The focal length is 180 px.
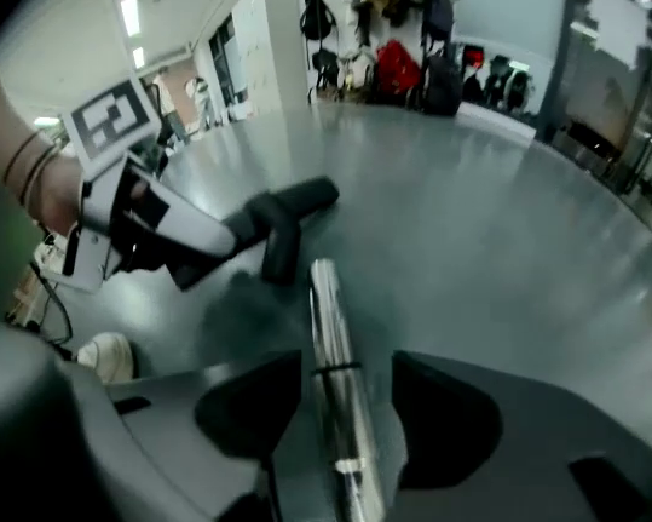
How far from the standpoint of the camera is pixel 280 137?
0.682 meters

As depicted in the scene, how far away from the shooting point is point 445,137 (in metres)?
0.576

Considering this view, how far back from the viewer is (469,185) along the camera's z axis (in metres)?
0.334

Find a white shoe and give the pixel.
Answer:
(104, 356)

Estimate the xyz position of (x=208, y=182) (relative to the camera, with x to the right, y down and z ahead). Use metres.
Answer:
(-0.353, -0.232, 0.475)

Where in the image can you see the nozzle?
(288, 214)

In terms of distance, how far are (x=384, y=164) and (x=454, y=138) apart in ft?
1.631

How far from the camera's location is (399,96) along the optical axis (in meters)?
1.026

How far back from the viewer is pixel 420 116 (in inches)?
33.40

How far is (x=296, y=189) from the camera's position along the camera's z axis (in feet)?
0.856

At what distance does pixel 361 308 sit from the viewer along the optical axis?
191 millimetres

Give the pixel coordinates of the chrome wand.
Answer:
(332, 366)

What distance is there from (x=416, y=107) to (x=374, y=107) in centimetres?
32.4

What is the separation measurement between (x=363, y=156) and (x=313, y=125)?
52.9 cm

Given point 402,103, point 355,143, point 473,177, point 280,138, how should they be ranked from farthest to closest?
point 402,103 → point 280,138 → point 355,143 → point 473,177

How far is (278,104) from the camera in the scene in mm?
1786

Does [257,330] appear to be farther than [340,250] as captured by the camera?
No

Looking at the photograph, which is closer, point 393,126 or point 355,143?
point 355,143

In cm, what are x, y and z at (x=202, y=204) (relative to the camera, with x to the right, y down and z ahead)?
(-29.7, -13.5, 38.7)

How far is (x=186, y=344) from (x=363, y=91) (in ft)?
6.470
